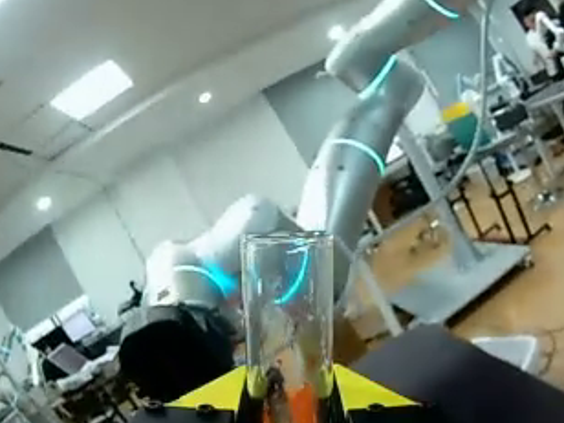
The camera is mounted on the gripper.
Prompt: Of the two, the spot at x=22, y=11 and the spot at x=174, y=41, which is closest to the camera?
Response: the spot at x=22, y=11

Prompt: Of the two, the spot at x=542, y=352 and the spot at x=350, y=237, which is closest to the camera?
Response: the spot at x=350, y=237

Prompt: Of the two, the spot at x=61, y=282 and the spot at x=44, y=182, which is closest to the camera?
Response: the spot at x=44, y=182

